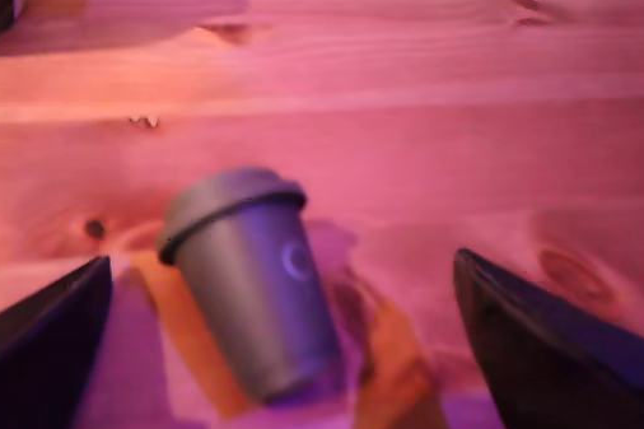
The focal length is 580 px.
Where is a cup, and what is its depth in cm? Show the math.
Position in the image: (233, 234)
Edge pixels: (203, 181), (325, 372)
Apparent size = sqrt((325 - 203)^2 + (372 - 181)^2) = 227 px
Physical size ≈ 4.3 cm
Distance from the camera = focal length * physical size / apparent size = 580 * 4.3 / 227 = 11.0 cm
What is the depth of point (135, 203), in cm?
15.1
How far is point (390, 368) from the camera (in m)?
0.13
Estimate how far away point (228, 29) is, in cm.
20.8
